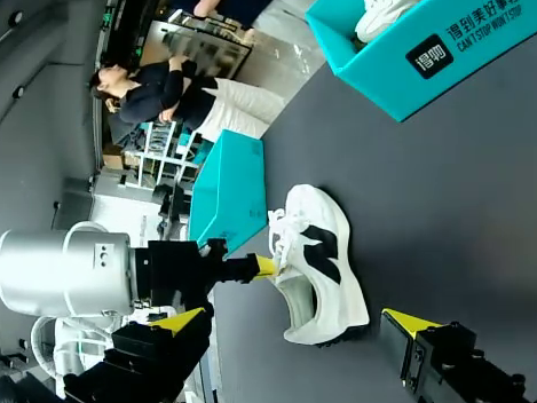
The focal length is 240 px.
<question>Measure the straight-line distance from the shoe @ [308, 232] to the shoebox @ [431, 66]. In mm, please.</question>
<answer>around 308 mm</answer>
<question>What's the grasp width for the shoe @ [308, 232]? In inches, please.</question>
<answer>around 4.3 in</answer>
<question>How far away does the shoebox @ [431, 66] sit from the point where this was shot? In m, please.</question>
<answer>around 0.224 m</answer>
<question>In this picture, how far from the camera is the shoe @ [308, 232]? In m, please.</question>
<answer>around 0.378 m</answer>
